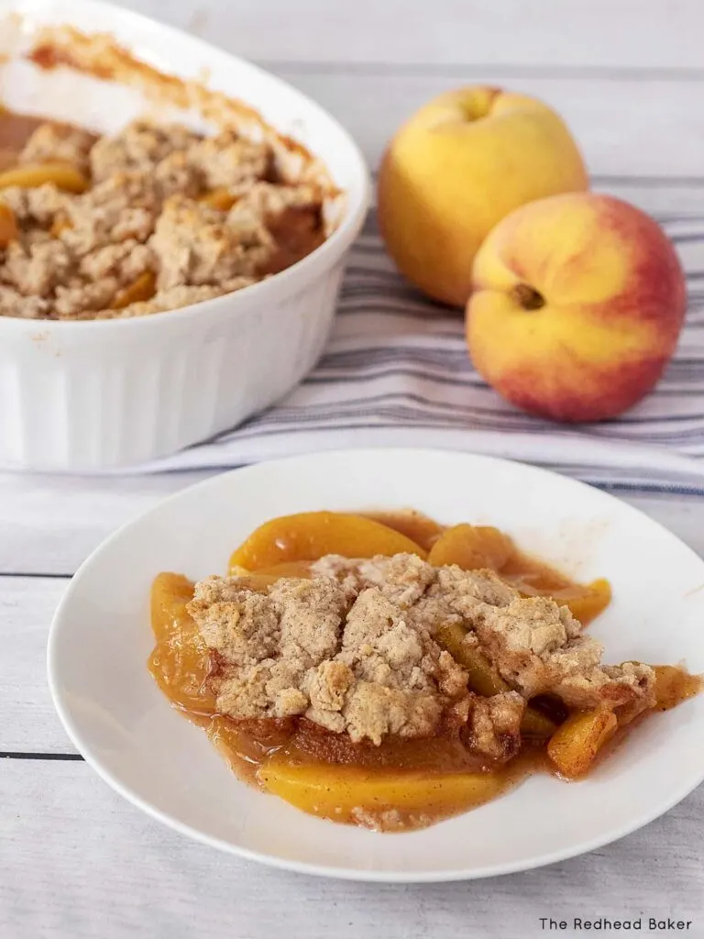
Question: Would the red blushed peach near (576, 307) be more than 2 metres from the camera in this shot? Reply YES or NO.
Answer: NO

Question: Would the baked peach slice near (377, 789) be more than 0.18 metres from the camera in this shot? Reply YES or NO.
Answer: YES

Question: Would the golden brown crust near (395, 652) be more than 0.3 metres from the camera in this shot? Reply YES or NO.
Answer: YES

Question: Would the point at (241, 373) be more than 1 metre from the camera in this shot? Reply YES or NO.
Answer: NO

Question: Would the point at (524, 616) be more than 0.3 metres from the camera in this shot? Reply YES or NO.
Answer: YES

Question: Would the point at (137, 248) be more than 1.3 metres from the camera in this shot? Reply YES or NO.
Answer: NO

